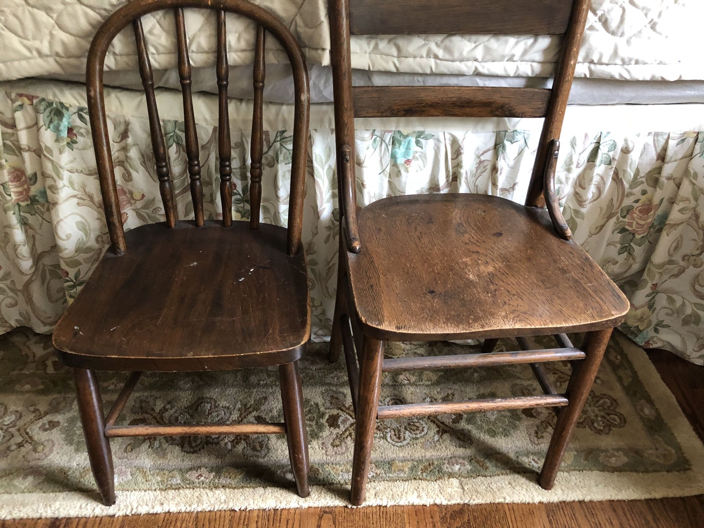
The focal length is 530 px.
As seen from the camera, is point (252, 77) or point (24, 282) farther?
point (24, 282)

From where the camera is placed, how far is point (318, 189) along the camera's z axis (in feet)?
3.43

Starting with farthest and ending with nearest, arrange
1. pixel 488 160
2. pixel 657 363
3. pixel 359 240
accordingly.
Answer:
pixel 657 363, pixel 488 160, pixel 359 240

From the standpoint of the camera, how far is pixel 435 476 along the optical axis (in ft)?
3.29

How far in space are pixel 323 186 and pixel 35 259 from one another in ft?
2.20

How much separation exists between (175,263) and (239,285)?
0.42 ft

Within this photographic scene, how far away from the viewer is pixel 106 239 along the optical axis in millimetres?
1108

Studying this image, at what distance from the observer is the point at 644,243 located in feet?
3.93

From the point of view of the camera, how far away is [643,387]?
119 cm

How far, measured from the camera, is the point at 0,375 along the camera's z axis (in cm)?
118

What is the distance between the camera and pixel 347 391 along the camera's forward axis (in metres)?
1.16

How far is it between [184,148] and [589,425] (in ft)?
3.28

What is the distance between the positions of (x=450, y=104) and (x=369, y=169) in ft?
0.68

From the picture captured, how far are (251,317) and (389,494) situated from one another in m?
0.45

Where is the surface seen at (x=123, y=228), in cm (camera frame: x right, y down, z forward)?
(-43, -7, 100)

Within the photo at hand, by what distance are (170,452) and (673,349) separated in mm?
1168

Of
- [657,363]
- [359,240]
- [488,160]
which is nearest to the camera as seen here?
[359,240]

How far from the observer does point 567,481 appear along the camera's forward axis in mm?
1003

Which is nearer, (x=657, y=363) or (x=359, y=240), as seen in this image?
(x=359, y=240)

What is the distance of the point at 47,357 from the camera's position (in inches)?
48.3

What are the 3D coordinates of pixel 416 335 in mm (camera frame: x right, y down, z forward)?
(87, 96, 710)

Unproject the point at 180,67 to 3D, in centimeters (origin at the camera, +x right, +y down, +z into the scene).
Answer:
(-28, -32, 86)

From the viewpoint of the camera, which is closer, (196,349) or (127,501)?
(196,349)
